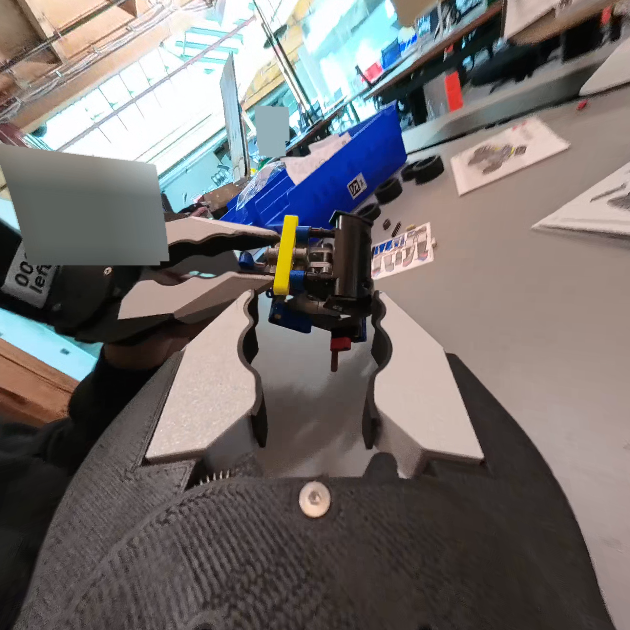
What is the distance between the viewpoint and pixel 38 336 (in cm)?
368.9

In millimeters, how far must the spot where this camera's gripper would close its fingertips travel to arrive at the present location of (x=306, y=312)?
20

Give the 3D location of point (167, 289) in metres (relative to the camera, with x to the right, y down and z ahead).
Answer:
(-0.090, -0.016, 0.161)

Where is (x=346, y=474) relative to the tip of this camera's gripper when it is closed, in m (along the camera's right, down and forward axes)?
(0.020, 0.118, 0.019)

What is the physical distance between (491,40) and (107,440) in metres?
2.087

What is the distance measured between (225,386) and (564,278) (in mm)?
227

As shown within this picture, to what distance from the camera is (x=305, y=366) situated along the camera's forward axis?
270mm

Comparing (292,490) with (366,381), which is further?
(366,381)

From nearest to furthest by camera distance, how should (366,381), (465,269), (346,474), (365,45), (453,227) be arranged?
(346,474), (366,381), (465,269), (453,227), (365,45)

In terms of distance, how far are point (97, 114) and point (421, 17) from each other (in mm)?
5584

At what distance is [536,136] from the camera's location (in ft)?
1.058

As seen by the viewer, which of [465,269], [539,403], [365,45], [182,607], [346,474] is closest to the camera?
[182,607]

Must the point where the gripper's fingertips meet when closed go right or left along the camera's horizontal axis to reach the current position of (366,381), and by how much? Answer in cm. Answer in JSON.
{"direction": "right", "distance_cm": 4.2}

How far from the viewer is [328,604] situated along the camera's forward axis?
0.126 feet

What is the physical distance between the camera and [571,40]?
0.557 m

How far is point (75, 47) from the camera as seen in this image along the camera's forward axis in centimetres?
354.0

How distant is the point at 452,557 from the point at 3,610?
0.246m

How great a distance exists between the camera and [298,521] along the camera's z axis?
4.7 centimetres

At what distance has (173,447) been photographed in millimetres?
62

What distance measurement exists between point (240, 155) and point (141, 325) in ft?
4.325

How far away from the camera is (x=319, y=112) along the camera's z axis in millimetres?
3634

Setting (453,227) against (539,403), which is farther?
(453,227)

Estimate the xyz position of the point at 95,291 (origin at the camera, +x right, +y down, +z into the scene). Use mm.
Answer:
(-142, -15, 170)

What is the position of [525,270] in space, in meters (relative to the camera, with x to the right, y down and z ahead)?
(0.161, -0.034, 0.202)

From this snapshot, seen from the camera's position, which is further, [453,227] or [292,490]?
[453,227]

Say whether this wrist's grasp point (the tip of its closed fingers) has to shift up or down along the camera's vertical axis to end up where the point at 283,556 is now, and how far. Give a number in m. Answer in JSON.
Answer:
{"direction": "down", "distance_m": 0.053}

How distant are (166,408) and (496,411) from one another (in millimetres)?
88
